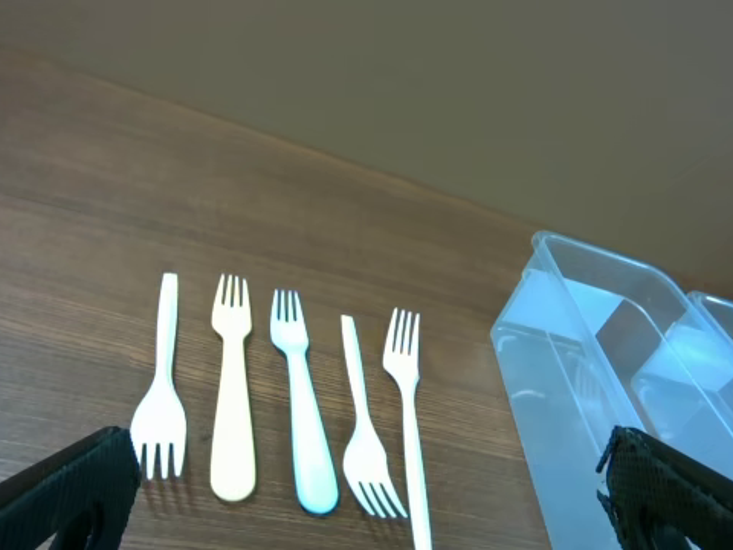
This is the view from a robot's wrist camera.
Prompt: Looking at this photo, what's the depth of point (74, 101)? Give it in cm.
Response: 48.7 cm.

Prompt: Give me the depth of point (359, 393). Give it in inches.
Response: 12.7 in.

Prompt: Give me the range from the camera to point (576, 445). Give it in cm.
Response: 28.4 cm.

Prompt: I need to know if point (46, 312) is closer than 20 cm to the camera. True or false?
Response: False.

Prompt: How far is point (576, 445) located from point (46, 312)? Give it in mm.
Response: 318 mm.

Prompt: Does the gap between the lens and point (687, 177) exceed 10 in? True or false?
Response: True.

